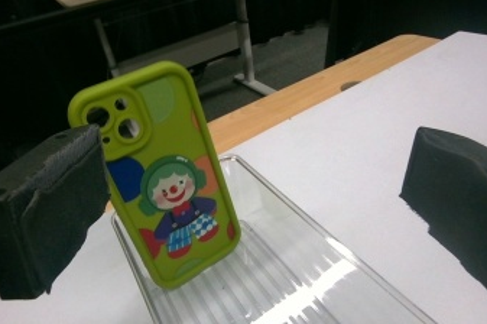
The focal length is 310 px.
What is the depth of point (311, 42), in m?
2.353
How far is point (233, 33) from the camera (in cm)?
182.5
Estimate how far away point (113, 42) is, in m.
1.523
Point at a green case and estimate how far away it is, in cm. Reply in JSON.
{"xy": [172, 203], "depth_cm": 21.4}
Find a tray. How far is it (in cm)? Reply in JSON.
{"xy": [291, 278], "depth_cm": 23.0}
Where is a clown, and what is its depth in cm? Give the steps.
Pixel: (174, 180)
Endpoints: (142, 208), (214, 204)
Apparent size = sqrt((214 - 142)^2 + (208 - 204)^2) = 72 px
Physical size: about 5.2 cm
Distance = focal length * physical size / apparent size = 310 * 5.2 / 72 = 22.4 cm
